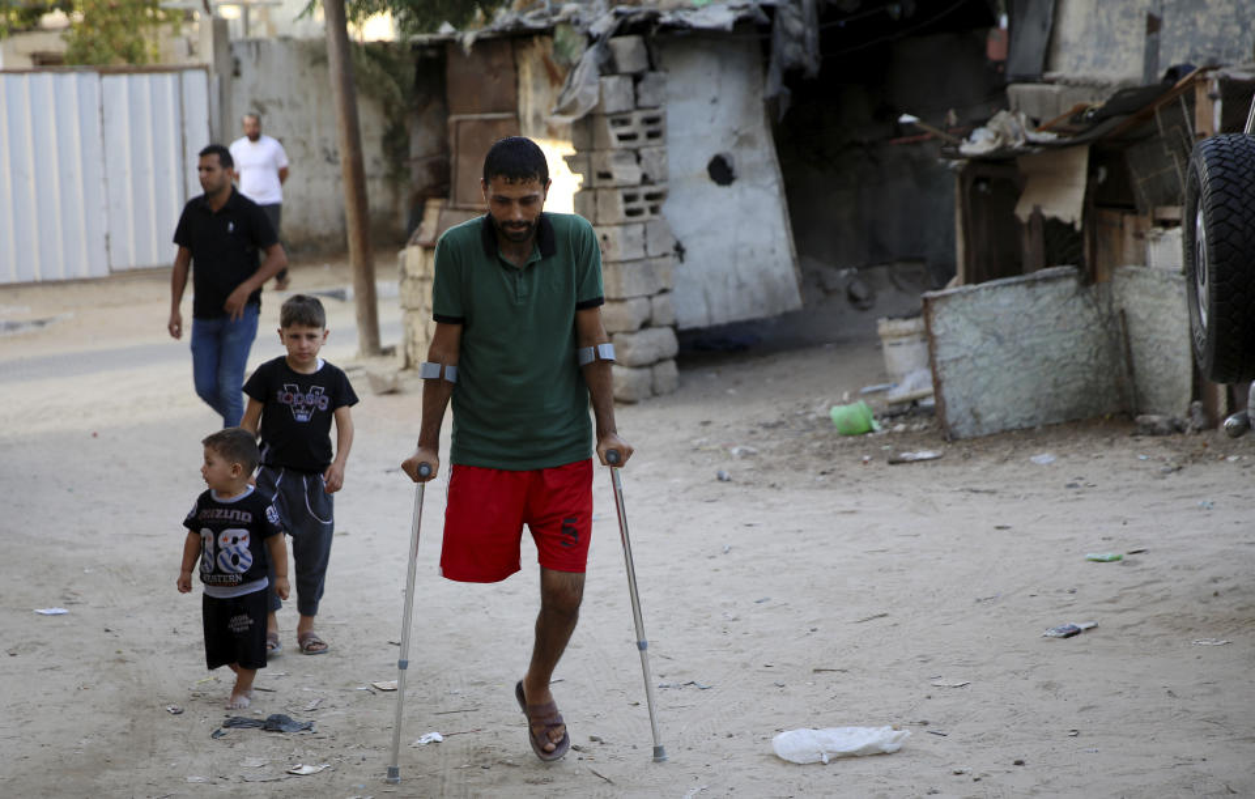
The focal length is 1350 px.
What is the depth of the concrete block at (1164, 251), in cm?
794.5
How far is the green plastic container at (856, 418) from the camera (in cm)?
935.2
